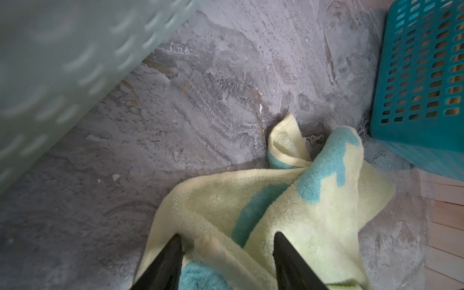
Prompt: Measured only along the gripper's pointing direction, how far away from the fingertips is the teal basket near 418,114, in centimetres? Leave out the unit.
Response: 12.0

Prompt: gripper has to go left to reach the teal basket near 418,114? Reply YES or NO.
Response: NO

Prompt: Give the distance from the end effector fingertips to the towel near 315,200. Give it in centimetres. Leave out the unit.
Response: 7.2

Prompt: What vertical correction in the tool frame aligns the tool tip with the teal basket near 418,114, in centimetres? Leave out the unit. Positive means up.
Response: 3.8

